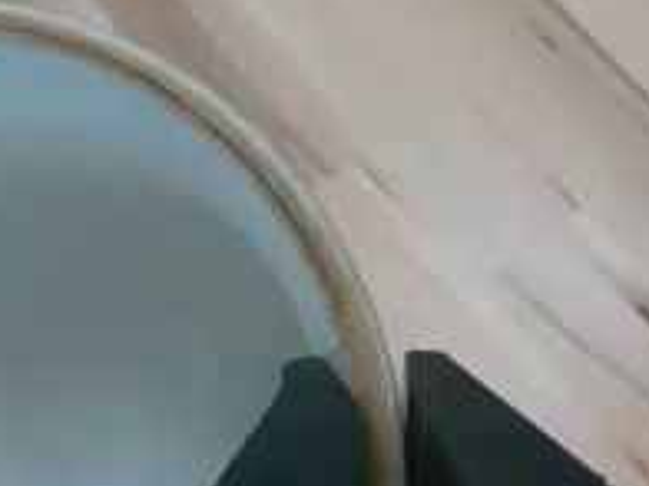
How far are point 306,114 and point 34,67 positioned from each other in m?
0.279

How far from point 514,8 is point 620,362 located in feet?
0.429

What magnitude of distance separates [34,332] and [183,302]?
0.070 ft

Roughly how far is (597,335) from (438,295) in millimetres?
53

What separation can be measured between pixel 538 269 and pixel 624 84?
73 mm

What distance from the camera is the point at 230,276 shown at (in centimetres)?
12.9

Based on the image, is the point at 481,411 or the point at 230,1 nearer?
the point at 481,411

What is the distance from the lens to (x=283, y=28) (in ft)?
1.304

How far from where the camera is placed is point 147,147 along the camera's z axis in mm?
119

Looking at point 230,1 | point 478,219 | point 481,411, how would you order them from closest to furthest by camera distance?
point 481,411
point 478,219
point 230,1

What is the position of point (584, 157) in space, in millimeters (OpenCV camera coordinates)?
(89, -30, 378)

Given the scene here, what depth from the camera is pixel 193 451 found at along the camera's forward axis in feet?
0.473

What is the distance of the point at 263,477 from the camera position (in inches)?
3.06

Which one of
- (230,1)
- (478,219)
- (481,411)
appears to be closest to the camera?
(481,411)

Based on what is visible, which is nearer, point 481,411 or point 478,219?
point 481,411

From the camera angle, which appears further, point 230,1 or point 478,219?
point 230,1

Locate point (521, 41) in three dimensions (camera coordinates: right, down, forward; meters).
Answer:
(0.070, -0.072, 0.389)

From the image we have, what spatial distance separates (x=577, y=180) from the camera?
376 millimetres

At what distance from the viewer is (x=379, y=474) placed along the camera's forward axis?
0.309ft

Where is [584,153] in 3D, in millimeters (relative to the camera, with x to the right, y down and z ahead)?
(89, -31, 378)

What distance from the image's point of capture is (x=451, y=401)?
9.5 centimetres

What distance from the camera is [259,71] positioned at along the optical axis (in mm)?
394
